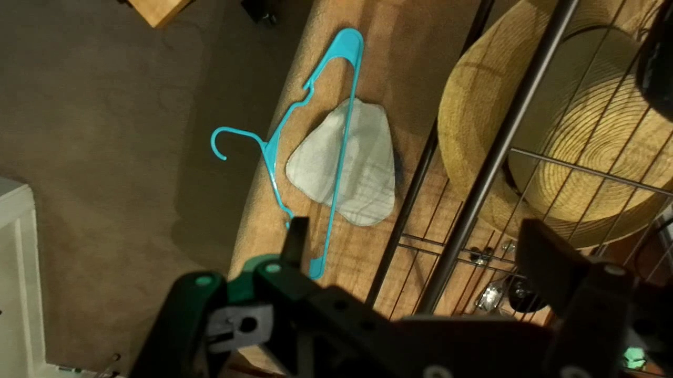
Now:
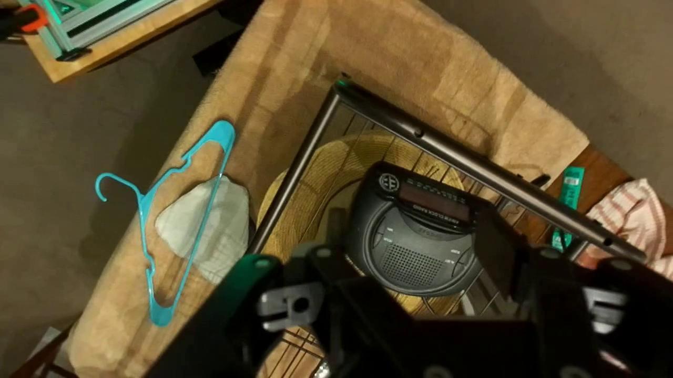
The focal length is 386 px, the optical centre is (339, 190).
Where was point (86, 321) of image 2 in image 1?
hidden
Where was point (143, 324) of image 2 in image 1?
hidden
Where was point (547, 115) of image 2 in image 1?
out of view
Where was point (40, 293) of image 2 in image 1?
[146, 285]
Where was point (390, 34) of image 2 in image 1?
out of view
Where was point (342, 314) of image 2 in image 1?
on the gripper
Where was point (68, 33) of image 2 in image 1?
out of view
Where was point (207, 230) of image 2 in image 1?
[346, 164]
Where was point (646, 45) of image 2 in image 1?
out of view
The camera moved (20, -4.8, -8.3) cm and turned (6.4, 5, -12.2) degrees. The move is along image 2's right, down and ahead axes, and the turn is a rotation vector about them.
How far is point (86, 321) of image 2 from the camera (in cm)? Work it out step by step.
Same point in image 1: hidden, so can't triangulate
Depth by eye ~ 78.9 cm
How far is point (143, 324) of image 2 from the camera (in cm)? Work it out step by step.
Same point in image 1: hidden, so can't triangulate
Depth by eye ~ 79.2 cm
